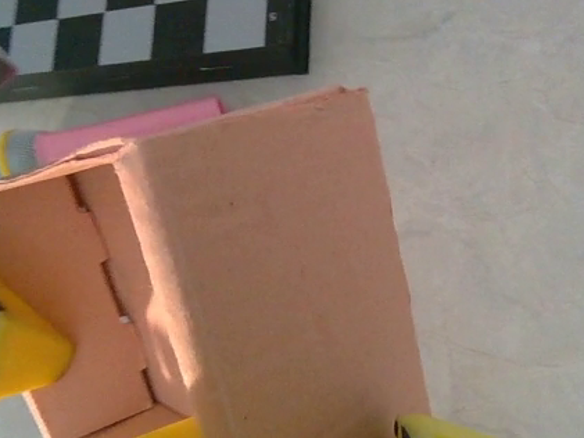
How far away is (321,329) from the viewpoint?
8.5 cm

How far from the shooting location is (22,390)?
0.185 meters

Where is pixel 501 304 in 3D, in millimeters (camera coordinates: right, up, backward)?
(120, -49, -308)

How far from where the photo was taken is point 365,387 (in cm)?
9.1

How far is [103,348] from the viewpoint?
0.667 ft

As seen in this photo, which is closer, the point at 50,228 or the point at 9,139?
the point at 50,228

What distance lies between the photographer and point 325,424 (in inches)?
3.33

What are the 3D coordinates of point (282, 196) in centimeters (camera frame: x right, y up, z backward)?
(-0.1, 0.3, -7.9)

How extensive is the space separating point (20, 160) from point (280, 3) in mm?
204

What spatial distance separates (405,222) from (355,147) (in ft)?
0.824

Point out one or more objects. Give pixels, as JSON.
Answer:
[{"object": "pink marker", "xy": [129, 132]}]

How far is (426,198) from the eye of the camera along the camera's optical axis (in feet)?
1.091

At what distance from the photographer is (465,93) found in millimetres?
338

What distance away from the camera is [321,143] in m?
0.085

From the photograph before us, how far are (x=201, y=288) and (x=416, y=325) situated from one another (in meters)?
0.268

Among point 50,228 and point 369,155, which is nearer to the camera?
point 369,155

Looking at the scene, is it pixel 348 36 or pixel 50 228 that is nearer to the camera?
pixel 50 228

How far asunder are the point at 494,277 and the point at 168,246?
27.9cm
